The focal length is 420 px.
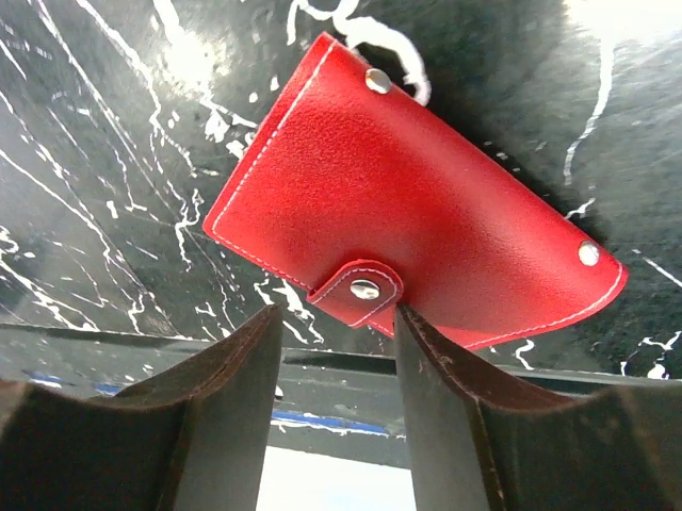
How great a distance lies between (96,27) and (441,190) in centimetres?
10.5

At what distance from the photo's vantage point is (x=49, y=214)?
0.593 ft

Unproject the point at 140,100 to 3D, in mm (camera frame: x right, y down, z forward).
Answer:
(-62, -49, 128)

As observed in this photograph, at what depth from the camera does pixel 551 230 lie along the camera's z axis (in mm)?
112

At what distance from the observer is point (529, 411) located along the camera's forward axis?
0.044 m

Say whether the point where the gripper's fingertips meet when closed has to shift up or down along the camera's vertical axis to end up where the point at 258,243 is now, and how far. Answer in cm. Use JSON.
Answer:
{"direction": "up", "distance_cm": 2.5}

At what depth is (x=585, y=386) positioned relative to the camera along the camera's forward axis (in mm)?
173

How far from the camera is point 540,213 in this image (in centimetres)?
11.2

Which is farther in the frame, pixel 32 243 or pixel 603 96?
pixel 32 243

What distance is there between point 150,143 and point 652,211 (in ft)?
0.507

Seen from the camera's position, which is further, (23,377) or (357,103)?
(23,377)

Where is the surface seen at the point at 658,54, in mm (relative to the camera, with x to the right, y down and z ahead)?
(68, -44, 89)

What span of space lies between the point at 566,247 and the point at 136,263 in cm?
17.4

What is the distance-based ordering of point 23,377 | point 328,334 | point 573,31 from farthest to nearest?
1. point 23,377
2. point 328,334
3. point 573,31

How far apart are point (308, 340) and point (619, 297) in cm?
13.0

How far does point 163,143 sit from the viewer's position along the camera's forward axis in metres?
0.138

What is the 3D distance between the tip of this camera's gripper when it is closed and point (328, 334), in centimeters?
4.9

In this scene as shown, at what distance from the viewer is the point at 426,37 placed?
0.320 ft

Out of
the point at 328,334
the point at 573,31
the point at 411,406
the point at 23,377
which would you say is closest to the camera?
the point at 573,31

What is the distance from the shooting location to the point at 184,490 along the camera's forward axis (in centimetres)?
6.3

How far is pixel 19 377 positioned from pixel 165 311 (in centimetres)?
24.6

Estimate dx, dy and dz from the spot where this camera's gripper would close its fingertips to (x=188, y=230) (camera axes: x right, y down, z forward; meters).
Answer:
(-0.060, -0.031, 0.018)

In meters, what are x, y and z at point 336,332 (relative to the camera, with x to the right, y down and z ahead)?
(-0.002, 0.034, 0.193)

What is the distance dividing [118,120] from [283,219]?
67 millimetres

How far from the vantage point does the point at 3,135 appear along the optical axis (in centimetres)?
15.3

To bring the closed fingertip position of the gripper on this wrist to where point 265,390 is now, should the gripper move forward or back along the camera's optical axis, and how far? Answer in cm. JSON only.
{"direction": "back", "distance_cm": 3.1}
